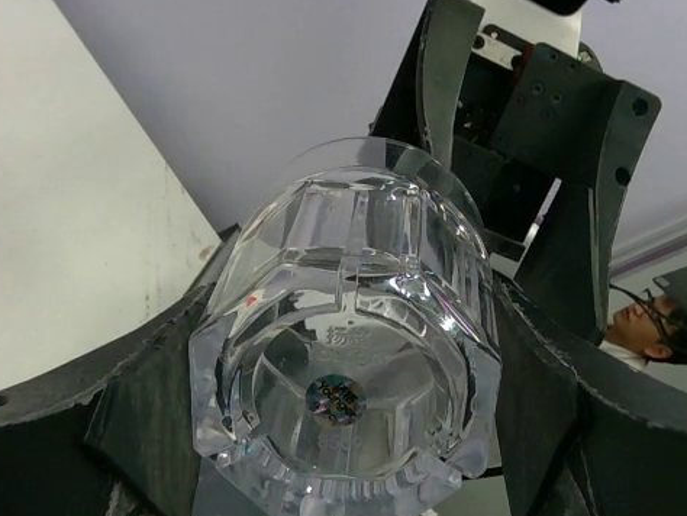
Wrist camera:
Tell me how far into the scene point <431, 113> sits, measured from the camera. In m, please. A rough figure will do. Point <431, 113> appears at a camera distance of 0.20 m.
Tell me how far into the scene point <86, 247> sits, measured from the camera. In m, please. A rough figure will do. Point <86, 247> appears at a camera distance of 0.55 m.
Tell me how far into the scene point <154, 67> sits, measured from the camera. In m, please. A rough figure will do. Point <154, 67> appears at a camera distance of 0.75 m.
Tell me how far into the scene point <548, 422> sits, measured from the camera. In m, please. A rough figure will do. Point <548, 422> appears at a camera distance of 0.09 m.
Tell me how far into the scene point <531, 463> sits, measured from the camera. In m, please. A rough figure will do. Point <531, 463> appears at a camera distance of 0.10 m.
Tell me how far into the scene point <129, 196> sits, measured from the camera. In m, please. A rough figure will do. Point <129, 196> appears at a camera distance of 0.65 m.
